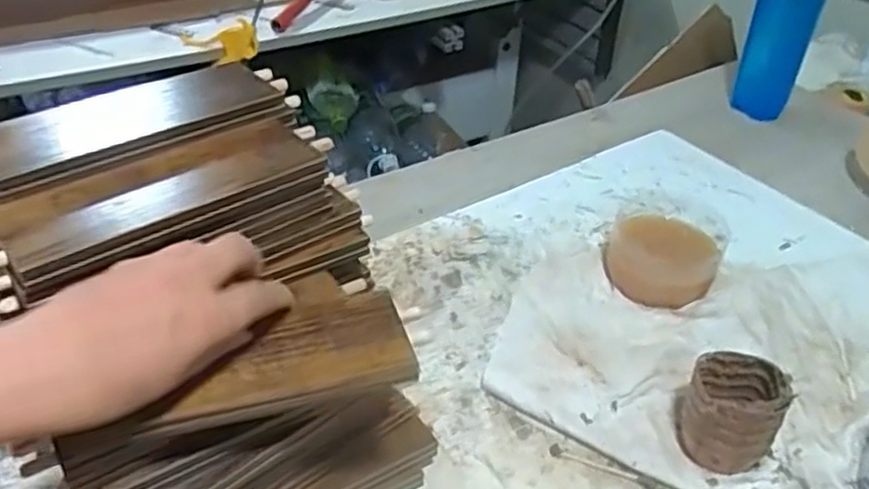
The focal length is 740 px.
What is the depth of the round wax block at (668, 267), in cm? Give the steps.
Opposite edges: (602, 258), (721, 258)
Real size ~ 11.5 cm
Size in the image = 721 - 602 = 119 px
Depth = focal length * real size / size in the image = 740 * 11.5 / 119 = 71.5 cm
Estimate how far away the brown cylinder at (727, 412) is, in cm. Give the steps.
Opposite edges: (756, 356), (703, 468)
Real size ~ 9.3 cm
Size in the image = sqrt((756 - 703)**2 + (468 - 356)**2) = 124 px
Depth = focal length * real size / size in the image = 740 * 9.3 / 124 = 55.5 cm
